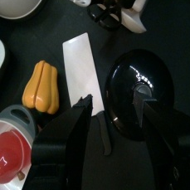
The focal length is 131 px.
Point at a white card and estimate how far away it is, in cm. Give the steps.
Pixel: (83, 65)
Endpoints: (66, 79), (96, 72)
Apparent size = √((96 − 66)² + (79 − 72)²) = 31 px
Real size ≈ 4.9 cm
Depth = focal length × real size ÷ apparent size = 131 × 4.9 ÷ 31 = 20.7 cm
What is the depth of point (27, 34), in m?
0.23
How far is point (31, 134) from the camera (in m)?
0.17
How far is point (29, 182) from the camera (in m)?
0.07
